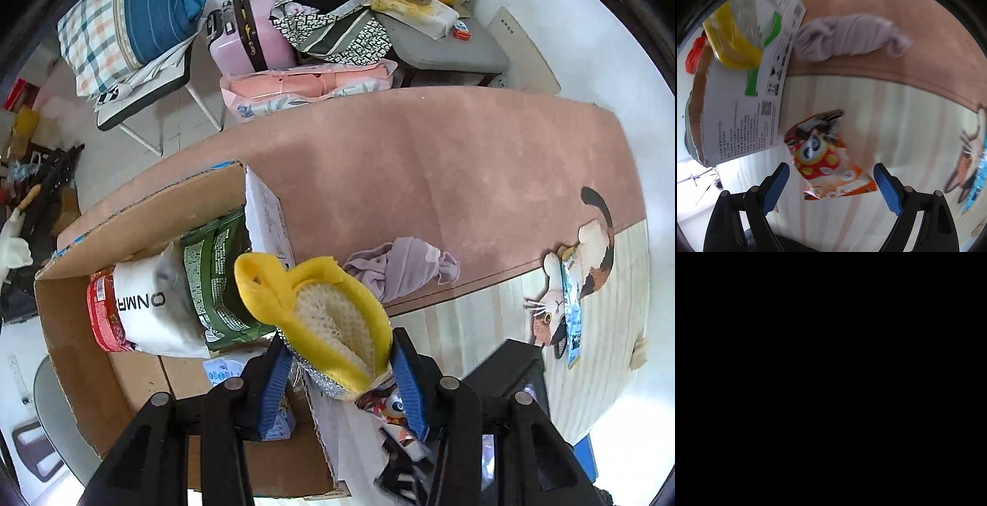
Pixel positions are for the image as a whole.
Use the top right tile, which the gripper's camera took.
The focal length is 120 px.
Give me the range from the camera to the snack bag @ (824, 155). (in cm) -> 12.3 cm.
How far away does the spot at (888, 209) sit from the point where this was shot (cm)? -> 13.8 cm.
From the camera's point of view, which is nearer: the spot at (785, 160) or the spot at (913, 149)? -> The spot at (913, 149).
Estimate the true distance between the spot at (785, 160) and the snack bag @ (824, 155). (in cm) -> 9.6 cm.
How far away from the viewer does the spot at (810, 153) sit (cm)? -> 12.2 cm.
